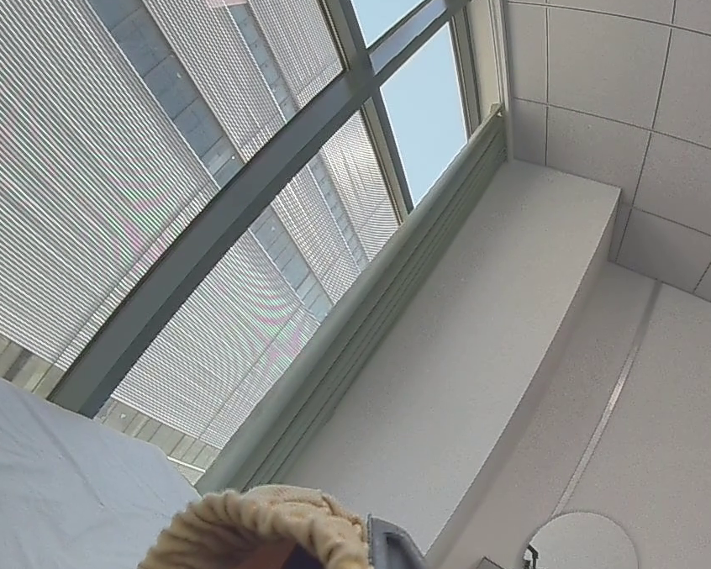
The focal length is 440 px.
Find the real distance, not the image one, between the surface at <506, 130> and the surface at <204, 404>. Answer: The distance separating the surface at <506, 130> and the surface at <204, 404> is roughly 2.39 m.
Is the surface at <419, 455> at a shallower depth than the surface at <61, 192>? Answer: Nope.
Distance of the surface at <540, 152> from the lens? Answer: The picture puts the surface at <540, 152> at a depth of 2.64 m.
What is the depth value of the surface at <234, 372>? Answer: The surface at <234, 372> appears at a camera distance of 1.73 m.
Distance from camera: which is greater, the surface at <506, 130> or the surface at <248, 397>? Answer: Checking the surface at <506, 130> against the surface at <248, 397>, the farther from the camera turns out to be the surface at <506, 130>.
